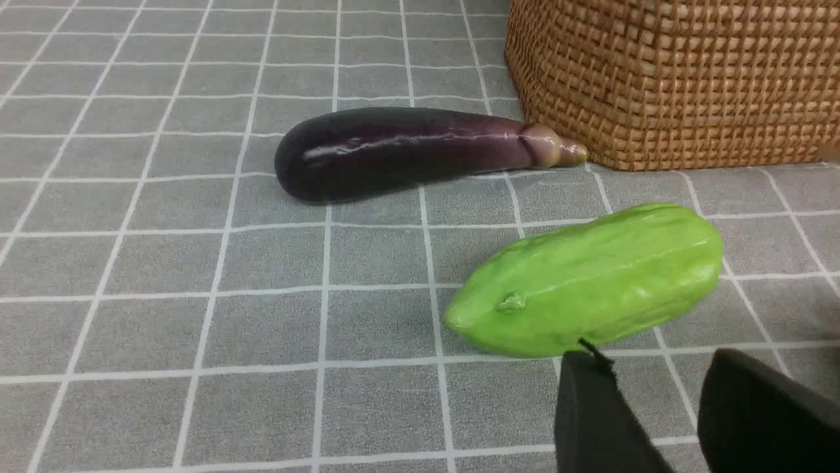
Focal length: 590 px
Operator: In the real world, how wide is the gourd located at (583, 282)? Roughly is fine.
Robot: Approx. 5 centimetres.
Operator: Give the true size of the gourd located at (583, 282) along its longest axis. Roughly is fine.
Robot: Approx. 12 centimetres.
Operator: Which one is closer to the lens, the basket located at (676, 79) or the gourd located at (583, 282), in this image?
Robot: The gourd.
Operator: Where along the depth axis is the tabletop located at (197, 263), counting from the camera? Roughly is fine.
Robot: Approx. 27 centimetres.
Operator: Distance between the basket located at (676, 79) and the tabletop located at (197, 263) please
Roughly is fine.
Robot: Approx. 25 centimetres.
